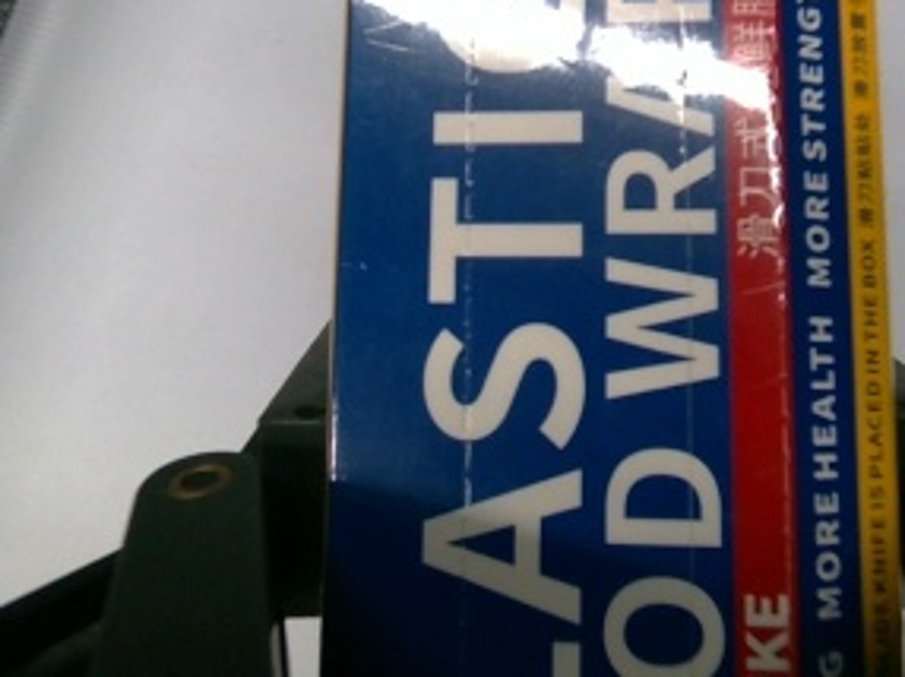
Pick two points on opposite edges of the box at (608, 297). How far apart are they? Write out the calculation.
True size ≈ 5.8 cm
Edge pixels: (337, 297), (887, 297)
Apparent size = 887 - 337 = 550 px
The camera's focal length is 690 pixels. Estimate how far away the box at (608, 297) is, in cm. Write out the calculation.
Depth = focal length · true size / apparent size = 690 · 5.8 / 550 = 7.3 cm
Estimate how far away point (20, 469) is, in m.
0.217
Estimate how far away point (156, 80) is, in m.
0.233
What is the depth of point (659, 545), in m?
0.069
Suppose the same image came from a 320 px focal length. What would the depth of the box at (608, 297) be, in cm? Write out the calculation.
Depth = focal length · true size / apparent size = 320 · 5.8 / 550 = 3.4 cm
